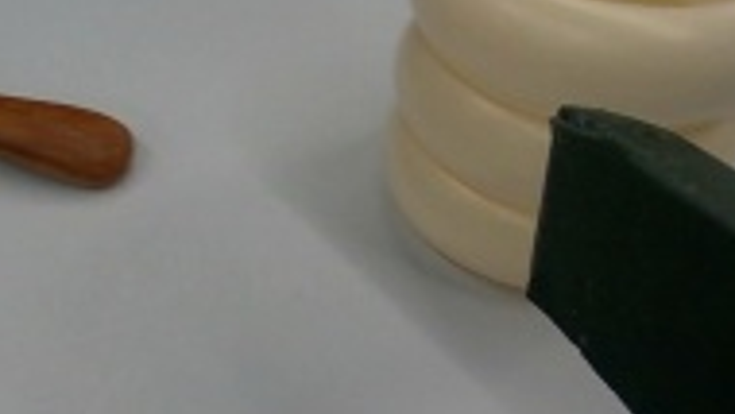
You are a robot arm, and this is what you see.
> Estimate depth: the point at 230,412. No need to be exact. Reply in plain English.
Somewhere near 23 centimeters.
> How far apart, point to point, are the point at 230,241 and the point at 578,9? No need to be exact. Reply in plain English.
13 centimeters or so.
> Next: the point at 551,230 or the point at 276,172, which is closer to the camera? Reply in plain English.
The point at 551,230 is closer.
